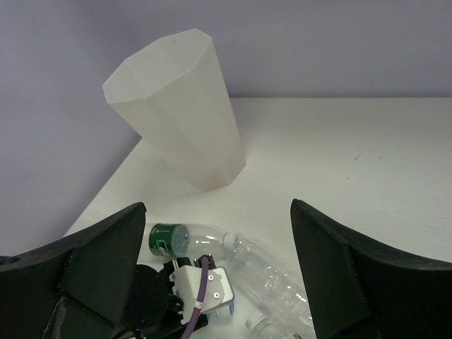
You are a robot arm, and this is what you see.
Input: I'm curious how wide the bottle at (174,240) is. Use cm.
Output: approximately 6.2 cm
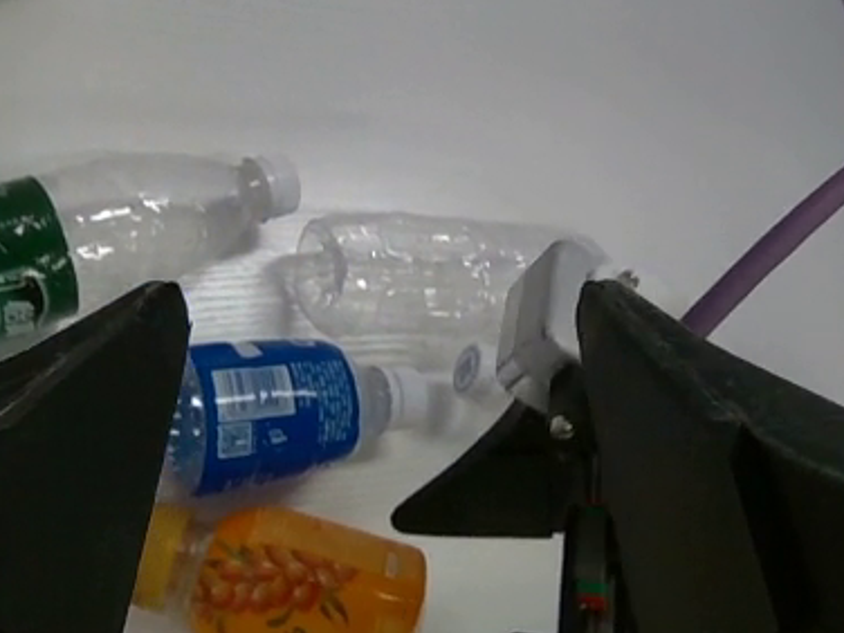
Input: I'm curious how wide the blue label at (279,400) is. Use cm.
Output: approximately 6.6 cm
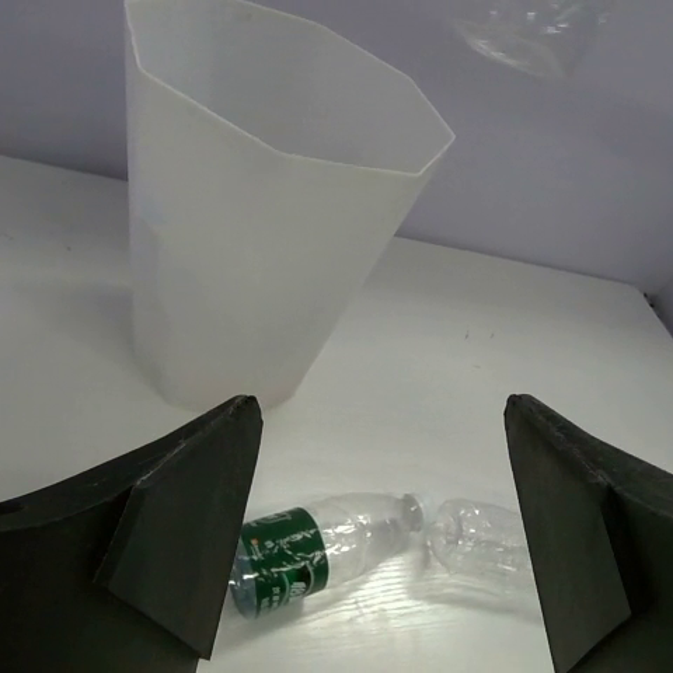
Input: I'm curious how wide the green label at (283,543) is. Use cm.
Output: approximately 5.1 cm
